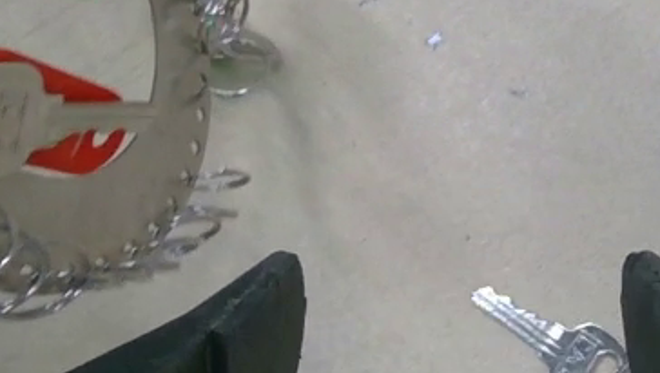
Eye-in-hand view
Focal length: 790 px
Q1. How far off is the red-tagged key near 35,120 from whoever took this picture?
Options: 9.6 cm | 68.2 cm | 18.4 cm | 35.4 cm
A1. 18.4 cm

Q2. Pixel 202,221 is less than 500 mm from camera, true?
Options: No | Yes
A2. Yes

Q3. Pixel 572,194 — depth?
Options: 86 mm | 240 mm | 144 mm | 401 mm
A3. 240 mm

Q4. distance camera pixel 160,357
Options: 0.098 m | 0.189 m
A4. 0.098 m

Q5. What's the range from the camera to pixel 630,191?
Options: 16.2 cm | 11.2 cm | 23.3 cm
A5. 23.3 cm

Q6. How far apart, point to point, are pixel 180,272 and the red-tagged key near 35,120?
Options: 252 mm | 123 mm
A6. 123 mm

